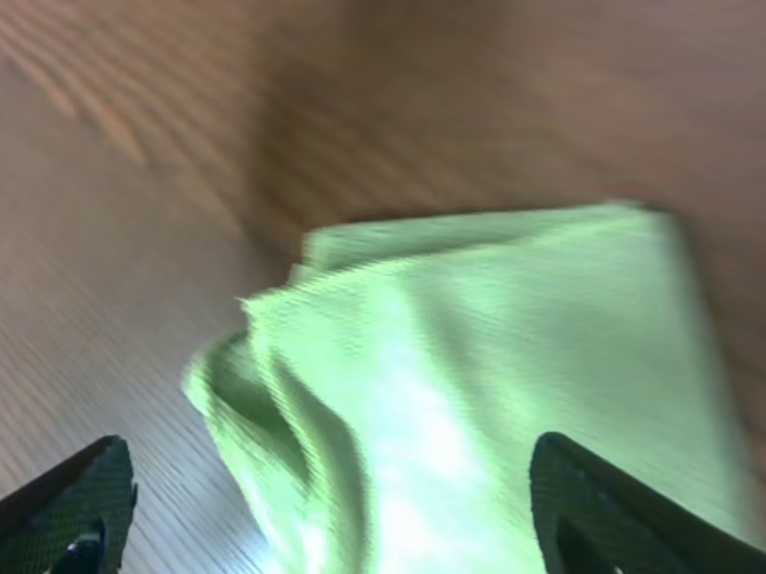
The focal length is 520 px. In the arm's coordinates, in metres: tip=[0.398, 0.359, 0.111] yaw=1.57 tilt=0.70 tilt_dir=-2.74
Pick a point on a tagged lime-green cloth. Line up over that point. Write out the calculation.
Tagged lime-green cloth: at (383, 369)
Spot straight below the gripper: (404, 439)
Offset right in the picture: about -0.005 m
Offset up in the picture: about 0.023 m
Picture right, in the arm's axes = (cos(yaw), sin(yaw)) = (cos(1.57), sin(1.57)) = (0.001, 1.000)
Picture up, in the arm's axes = (-sin(yaw), cos(yaw)) = (-1.000, 0.001)
Move = offset right * picture right + offset up * picture up = -0.005 * (0.001, 1.000) + 0.023 * (-1.000, 0.001) = (-0.023, -0.005) m
Goal = tip + move = (0.398, 0.359) + (-0.023, -0.005) = (0.375, 0.354) m
Length of the move = sqrt((-0.023)^2 + (-0.005)^2) = 0.024 m
Lined up before moving (within 0.02 m)? 0.024 >= 0.02, so no
